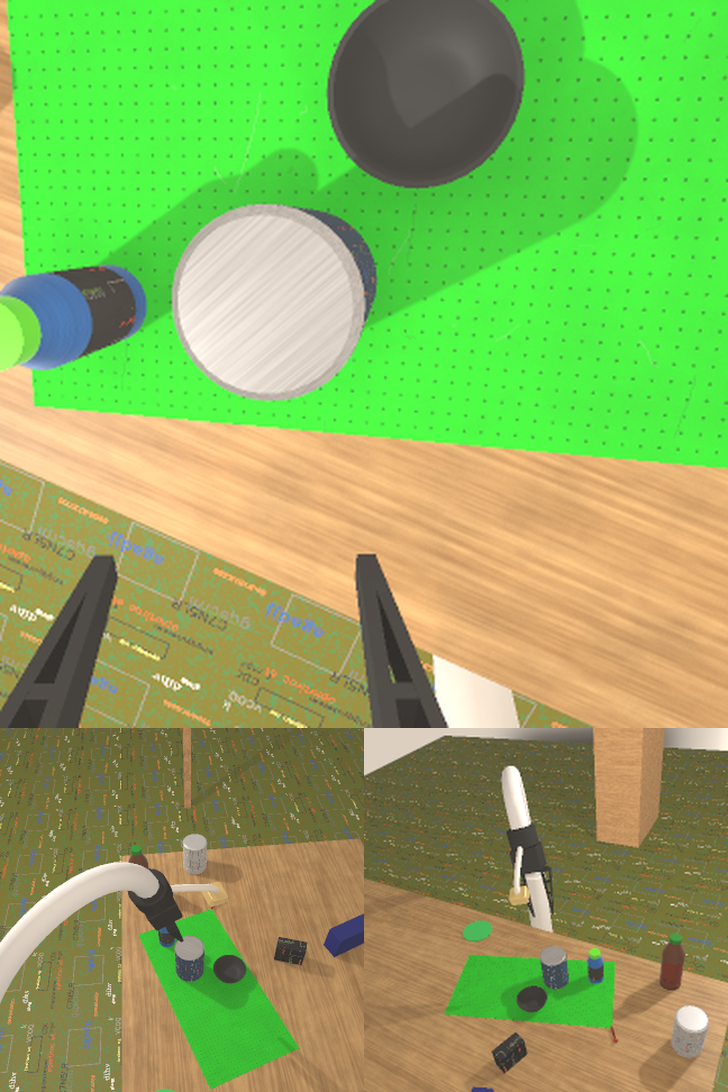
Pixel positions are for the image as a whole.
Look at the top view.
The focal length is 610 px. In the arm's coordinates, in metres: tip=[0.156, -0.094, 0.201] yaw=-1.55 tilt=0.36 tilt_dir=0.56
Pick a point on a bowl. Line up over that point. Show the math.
Bowl: pixel (425, 90)
Spot straight below the gripper: (340, 352)
Gap right in the picture ≈ 0.040 m
Gap up in the picture ≈ 0.131 m
Picture right, in the arm's axes = (cos(yaw), sin(yaw)) = (cos(-1.55), sin(-1.55)) = (0.021, -1.000)
Picture up, in the arm's axes = (-sin(yaw), cos(yaw)) = (1.000, 0.021)
Move = gap right × picture right + gap up × picture up = 0.040 × (0.021, -1.000) + 0.131 × (1.000, 0.021) = (0.132, -0.037) m
New position = tip + move = (0.156, -0.094) + (0.132, -0.037) = (0.288, -0.131) m
Length of the move = √(0.132² + (-0.037)²) = 0.137 m
Lined up before the move (within 0.02 m)? 0.137 ≥ 0.02, so no
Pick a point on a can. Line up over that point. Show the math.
Can: pixel (274, 300)
Spot straight below the gripper: (340, 352)
Gap right in the picture ≈ -0.014 m
Gap up in the picture ≈ 0.042 m
Picture right, in the arm's axes = (cos(yaw), sin(yaw)) = (cos(-1.55), sin(-1.55)) = (0.021, -1.000)
Picture up, in the arm's axes = (-sin(yaw), cos(yaw)) = (1.000, 0.021)
Move = gap right × picture right + gap up × picture up = -0.014 × (0.021, -1.000) + 0.042 × (1.000, 0.021) = (0.042, 0.015) m
New position = tip + move = (0.156, -0.094) + (0.042, 0.015) = (0.198, -0.079) m
Length of the move = √(0.042² + 0.015²) = 0.045 m
Lined up before the move (within 0.02 m)? 0.045 ≥ 0.02, so no
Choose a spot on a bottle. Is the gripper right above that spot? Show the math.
Bottle: pixel (53, 318)
Spot straight below the gripper: (340, 352)
Gap right in the picture ≈ -0.117 m
Gap up in the picture ≈ 0.029 m
Picture right, in the arm's axes = (cos(yaw), sin(yaw)) = (cos(-1.55), sin(-1.55)) = (0.021, -1.000)
Picture up, in the arm's axes = (-sin(yaw), cos(yaw)) = (1.000, 0.021)
Move = gap right × picture right + gap up × picture up = -0.117 × (0.021, -1.000) + 0.029 × (1.000, 0.021) = (0.027, 0.118) m
New position = tip + move = (0.156, -0.094) + (0.027, 0.118) = (0.183, 0.024) m
Length of the move = √(0.027² + 0.118²) = 0.121 m
Lined up (within 0.02 m)? 0.121 ≥ 0.02, so no
